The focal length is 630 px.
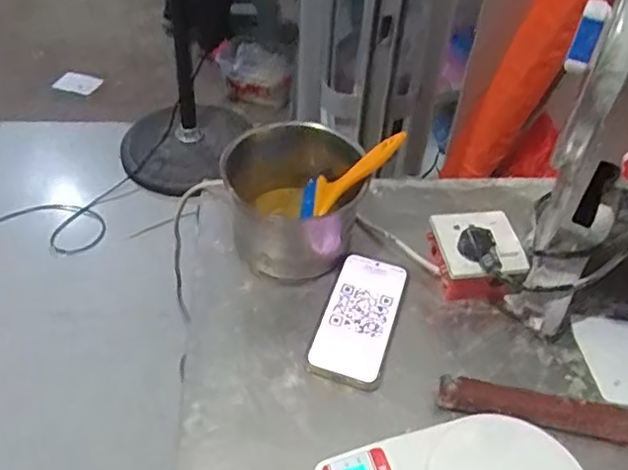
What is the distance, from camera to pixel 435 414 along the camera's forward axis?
0.59 meters

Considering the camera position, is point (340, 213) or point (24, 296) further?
point (24, 296)

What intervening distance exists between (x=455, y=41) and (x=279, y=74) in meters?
0.95

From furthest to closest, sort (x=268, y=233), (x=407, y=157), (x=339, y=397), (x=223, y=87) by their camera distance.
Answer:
(x=223, y=87)
(x=407, y=157)
(x=268, y=233)
(x=339, y=397)

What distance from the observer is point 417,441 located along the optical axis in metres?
0.54

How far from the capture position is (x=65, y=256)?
1735 mm

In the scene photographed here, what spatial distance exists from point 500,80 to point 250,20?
67.70 inches

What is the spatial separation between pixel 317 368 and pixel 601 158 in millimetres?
317

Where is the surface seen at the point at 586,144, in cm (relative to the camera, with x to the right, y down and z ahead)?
(21.8, -7.2, 50.1)

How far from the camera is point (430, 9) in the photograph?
0.89 metres

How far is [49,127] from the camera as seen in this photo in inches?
80.09

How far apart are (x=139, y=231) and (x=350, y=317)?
4.054ft

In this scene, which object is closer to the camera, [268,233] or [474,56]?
[268,233]

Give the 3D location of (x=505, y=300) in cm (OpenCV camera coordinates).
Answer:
(21.1, 7.3, 69.1)

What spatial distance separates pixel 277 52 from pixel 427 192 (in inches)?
56.21

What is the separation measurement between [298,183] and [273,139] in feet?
0.23

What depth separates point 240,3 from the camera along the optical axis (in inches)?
98.07

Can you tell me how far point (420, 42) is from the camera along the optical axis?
92.9 centimetres

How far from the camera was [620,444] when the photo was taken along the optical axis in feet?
1.88

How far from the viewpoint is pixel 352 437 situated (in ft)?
1.88

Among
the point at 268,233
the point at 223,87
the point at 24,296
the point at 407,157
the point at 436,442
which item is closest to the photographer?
the point at 436,442

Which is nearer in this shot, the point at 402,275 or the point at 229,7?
the point at 402,275

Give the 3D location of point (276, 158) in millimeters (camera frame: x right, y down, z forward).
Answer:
(-42, -88, 718)
